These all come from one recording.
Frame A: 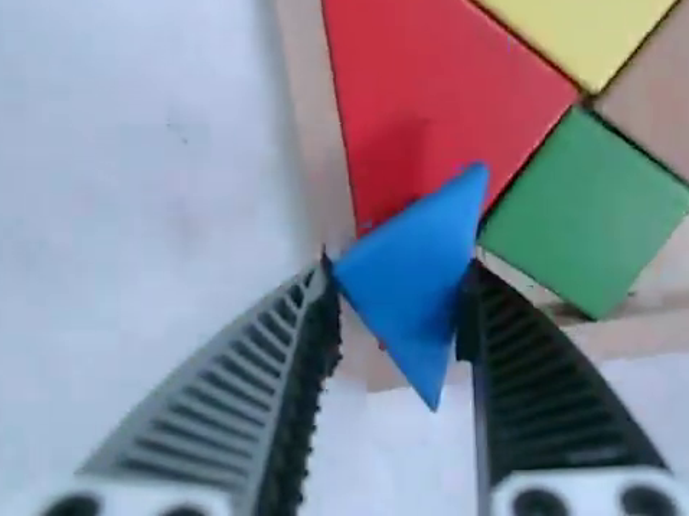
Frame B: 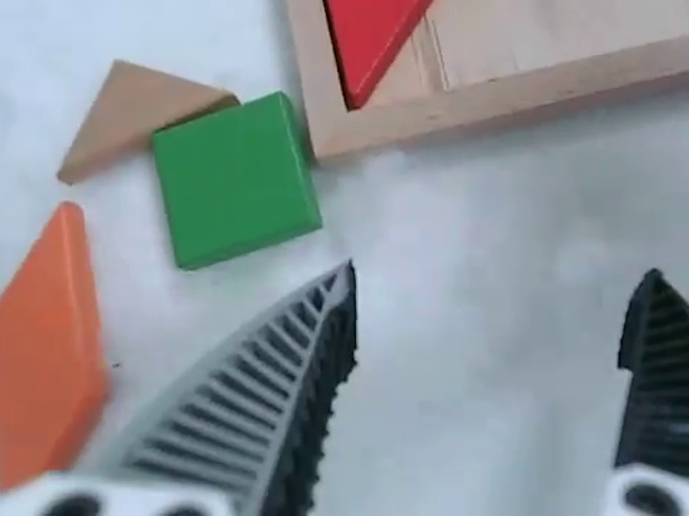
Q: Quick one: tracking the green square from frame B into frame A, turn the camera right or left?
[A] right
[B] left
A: A
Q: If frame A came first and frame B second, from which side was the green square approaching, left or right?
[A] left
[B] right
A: B
